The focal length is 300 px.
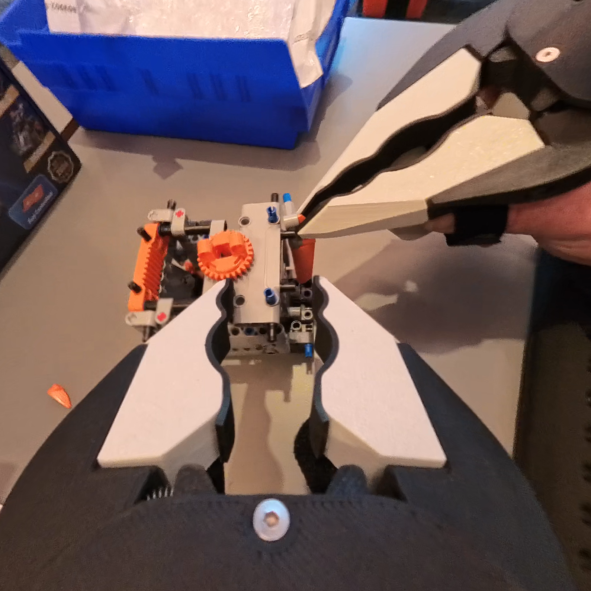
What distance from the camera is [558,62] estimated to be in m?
0.120

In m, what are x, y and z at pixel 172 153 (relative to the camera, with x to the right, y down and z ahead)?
(-0.137, -0.155, 0.331)

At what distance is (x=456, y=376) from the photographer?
0.727ft

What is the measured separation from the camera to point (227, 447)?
73mm

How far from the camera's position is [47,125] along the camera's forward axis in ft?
0.941

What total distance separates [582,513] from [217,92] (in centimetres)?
38.9

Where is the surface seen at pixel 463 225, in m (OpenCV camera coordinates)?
(0.076, -0.031, 0.146)

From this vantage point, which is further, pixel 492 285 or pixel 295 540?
pixel 492 285

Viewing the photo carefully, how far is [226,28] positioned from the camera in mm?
246

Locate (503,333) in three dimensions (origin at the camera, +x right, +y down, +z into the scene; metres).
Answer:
(0.152, 0.029, 0.233)

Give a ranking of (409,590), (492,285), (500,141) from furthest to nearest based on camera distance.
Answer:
(492,285) > (500,141) > (409,590)

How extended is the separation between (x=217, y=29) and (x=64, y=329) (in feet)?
0.926

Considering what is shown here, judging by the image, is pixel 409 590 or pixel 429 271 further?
pixel 429 271

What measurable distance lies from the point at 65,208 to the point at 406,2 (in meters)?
1.543

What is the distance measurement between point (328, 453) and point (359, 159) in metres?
0.133

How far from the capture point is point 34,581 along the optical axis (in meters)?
0.038

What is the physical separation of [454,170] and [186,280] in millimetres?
141

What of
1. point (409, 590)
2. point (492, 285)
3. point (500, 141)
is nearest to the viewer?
point (409, 590)

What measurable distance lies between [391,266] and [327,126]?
0.177 m

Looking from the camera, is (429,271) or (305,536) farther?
(429,271)

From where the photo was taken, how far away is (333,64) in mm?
373

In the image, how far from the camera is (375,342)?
0.311 ft

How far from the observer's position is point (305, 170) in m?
0.310
